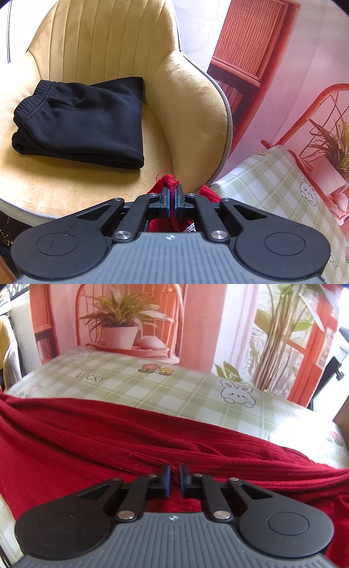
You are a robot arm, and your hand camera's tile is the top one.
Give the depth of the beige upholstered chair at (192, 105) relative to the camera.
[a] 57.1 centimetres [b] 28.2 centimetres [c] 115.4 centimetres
b
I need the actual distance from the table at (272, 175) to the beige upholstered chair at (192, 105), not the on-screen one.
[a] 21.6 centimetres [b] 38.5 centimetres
a
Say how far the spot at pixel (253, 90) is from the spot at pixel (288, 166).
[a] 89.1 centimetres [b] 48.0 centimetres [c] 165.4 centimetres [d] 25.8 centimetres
d
